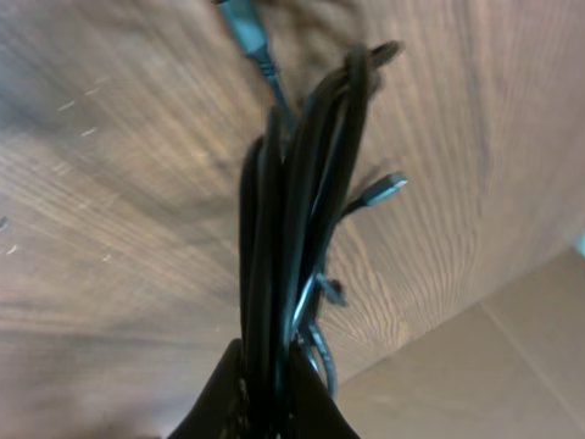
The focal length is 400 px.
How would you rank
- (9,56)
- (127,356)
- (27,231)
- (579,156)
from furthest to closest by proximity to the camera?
(579,156), (127,356), (27,231), (9,56)

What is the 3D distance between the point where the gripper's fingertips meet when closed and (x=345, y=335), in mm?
466

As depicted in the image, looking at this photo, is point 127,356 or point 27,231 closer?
point 27,231

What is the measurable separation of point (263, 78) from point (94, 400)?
0.312 metres

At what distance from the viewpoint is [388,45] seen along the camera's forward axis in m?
0.176

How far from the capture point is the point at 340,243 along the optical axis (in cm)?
31.0

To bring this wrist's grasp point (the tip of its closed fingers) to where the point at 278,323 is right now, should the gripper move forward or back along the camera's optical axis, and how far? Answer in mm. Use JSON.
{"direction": "back", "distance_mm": 17}

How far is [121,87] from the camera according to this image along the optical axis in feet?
0.435

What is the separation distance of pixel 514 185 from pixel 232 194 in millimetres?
310

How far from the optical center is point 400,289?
1.605ft

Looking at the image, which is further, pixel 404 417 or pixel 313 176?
pixel 404 417

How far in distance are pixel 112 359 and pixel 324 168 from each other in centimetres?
26.4

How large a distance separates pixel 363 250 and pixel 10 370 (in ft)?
0.877

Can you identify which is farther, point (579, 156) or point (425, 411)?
point (425, 411)

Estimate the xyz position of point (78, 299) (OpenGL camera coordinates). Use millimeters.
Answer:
(-118, -44, -212)

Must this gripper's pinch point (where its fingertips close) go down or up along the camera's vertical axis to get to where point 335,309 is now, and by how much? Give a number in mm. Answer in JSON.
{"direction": "down", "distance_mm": 62}

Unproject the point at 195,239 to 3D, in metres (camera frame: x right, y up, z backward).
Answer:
(-0.054, -0.011, -0.219)

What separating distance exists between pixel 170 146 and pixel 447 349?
818mm

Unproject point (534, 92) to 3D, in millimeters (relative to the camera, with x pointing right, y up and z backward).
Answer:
(159, 84, -269)

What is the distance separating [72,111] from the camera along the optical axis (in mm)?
131

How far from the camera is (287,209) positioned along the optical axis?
0.084 meters

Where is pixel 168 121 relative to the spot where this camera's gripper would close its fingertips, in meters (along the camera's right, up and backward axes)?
(-0.042, 0.072, -0.057)

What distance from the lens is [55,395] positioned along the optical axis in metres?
0.287

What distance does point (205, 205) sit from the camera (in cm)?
20.1

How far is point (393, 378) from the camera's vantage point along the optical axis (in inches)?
33.05

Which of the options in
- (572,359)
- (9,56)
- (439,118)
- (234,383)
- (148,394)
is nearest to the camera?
(234,383)

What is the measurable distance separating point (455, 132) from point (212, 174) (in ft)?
0.542
